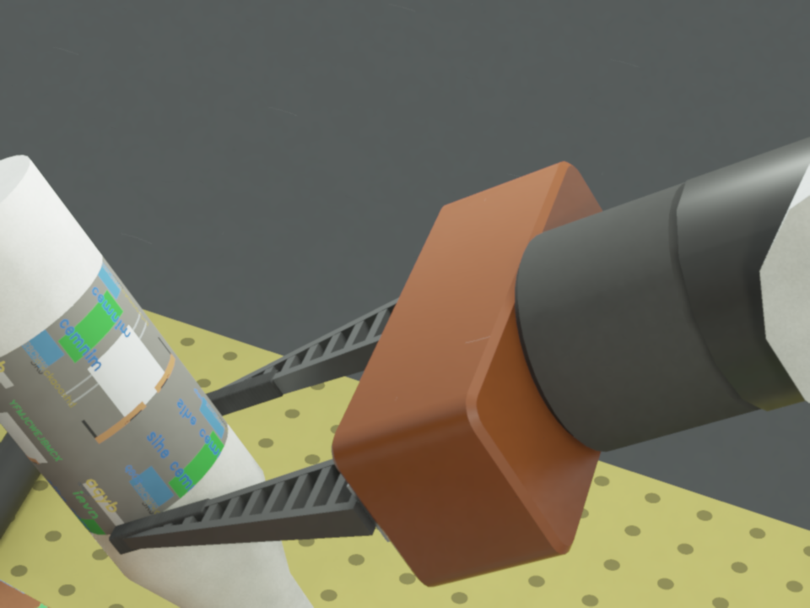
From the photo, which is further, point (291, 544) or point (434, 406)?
point (291, 544)

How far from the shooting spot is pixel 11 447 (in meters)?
0.915

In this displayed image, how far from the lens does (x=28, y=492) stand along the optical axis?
35.93 inches

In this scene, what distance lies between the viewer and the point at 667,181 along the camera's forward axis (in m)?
2.380

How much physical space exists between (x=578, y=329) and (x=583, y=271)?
0.055 ft

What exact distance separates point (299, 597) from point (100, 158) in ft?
5.844

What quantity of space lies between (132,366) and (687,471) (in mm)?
1370

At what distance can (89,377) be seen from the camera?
60.3 cm

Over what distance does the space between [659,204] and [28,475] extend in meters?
0.471

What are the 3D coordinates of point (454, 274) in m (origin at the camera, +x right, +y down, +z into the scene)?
(0.015, -0.009, 0.577)

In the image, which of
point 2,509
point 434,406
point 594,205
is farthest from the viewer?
point 2,509

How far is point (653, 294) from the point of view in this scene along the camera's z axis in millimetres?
515

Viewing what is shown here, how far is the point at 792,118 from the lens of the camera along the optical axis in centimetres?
251.6

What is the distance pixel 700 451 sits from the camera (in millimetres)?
1948

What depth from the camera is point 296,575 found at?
0.887 m

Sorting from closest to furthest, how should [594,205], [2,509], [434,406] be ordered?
[434,406], [594,205], [2,509]

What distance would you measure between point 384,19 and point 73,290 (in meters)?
2.166

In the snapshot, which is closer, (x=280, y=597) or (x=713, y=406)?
(x=713, y=406)

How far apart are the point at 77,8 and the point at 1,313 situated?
2214mm

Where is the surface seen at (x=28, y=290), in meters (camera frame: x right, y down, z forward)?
(-0.118, -0.004, 0.590)

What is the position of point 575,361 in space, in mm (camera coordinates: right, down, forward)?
(48, 16, 529)

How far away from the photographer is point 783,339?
48.7 centimetres
